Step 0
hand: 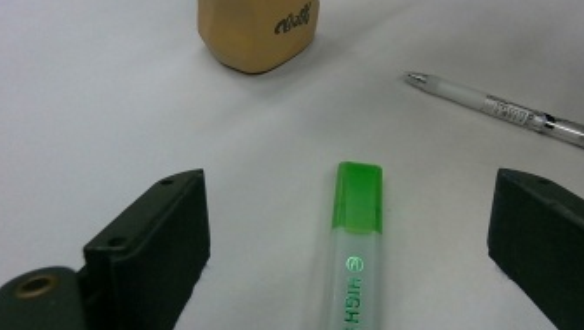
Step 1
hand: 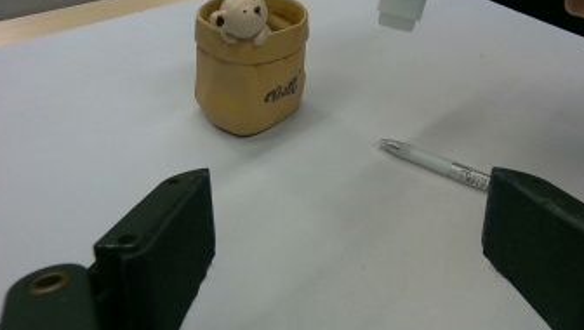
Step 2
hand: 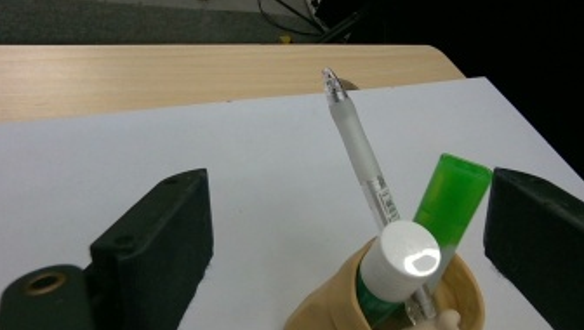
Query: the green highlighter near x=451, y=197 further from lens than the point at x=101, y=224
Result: no
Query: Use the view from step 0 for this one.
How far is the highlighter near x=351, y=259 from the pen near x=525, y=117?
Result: about 14.9 centimeters
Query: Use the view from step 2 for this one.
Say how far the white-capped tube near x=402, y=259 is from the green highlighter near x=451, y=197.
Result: about 4.1 centimeters
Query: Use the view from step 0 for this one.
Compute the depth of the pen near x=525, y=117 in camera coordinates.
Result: about 22.3 centimeters
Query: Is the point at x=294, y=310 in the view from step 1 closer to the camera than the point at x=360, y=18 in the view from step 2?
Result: yes
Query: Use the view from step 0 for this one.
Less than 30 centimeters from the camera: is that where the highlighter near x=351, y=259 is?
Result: yes
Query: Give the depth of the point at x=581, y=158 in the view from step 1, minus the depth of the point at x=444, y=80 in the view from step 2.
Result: -23.2 centimeters
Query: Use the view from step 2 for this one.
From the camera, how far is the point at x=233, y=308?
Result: about 22.0 centimeters
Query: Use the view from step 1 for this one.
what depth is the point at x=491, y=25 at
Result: about 45.1 centimeters
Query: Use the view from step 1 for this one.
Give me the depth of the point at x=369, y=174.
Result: about 26.4 centimeters
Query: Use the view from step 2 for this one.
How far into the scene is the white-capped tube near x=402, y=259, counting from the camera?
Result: about 14.4 centimeters
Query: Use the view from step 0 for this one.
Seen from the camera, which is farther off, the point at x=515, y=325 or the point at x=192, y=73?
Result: the point at x=192, y=73
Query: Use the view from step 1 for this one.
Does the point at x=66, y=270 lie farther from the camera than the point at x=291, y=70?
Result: no
